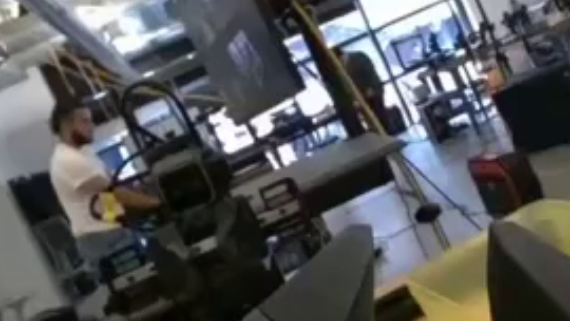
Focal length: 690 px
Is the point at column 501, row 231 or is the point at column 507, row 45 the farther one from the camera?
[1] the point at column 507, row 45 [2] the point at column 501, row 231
1

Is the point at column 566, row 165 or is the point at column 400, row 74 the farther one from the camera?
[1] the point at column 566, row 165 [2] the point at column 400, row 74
2

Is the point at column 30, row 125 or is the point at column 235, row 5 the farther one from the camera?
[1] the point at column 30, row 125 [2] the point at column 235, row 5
1

